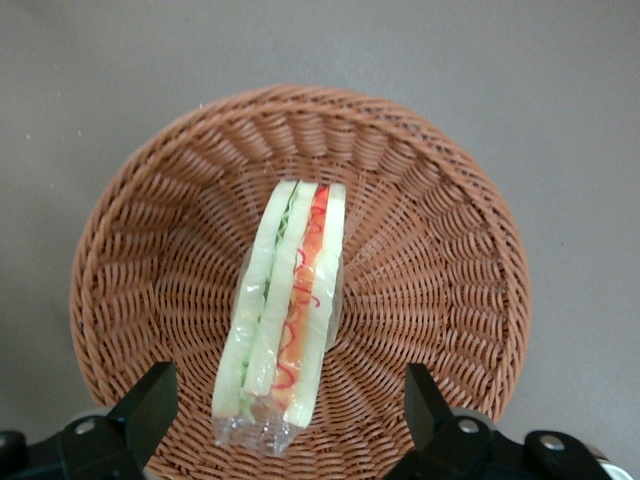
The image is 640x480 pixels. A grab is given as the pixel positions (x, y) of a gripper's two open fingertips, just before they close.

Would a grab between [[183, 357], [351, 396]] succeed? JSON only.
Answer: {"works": true}

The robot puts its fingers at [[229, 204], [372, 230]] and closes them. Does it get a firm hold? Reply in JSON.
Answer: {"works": false, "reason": "slips"}

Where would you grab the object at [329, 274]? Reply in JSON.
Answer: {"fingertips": [[191, 325], [362, 354]]}

